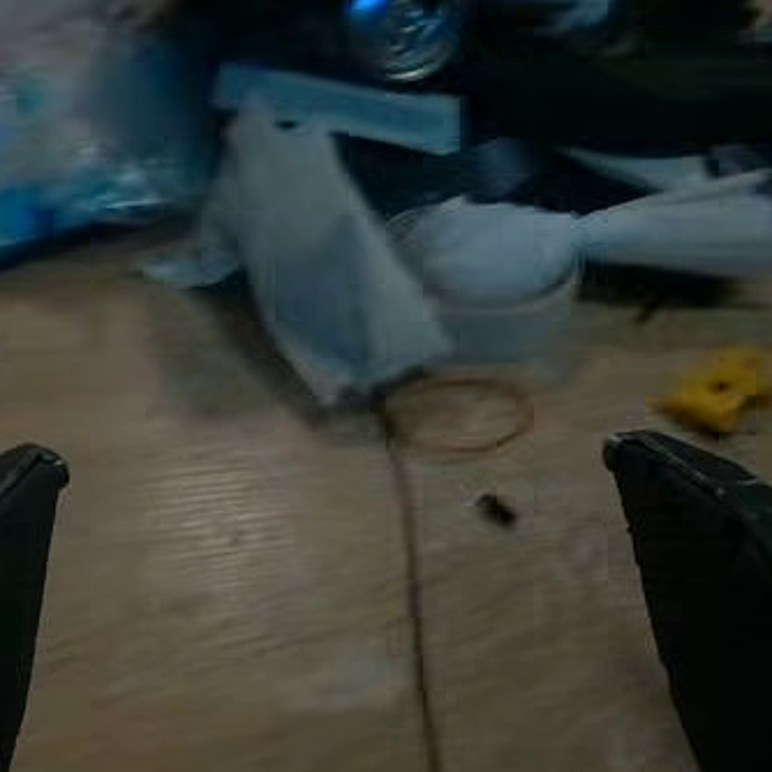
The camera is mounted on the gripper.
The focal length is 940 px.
**Question:** In the real world, how wide is the yellow scrap in millimetres?
**Answer:** Approximately 23mm

**Question:** What's the distance from my viewpoint to the yellow scrap in millimetres?
**Answer:** Approximately 326mm

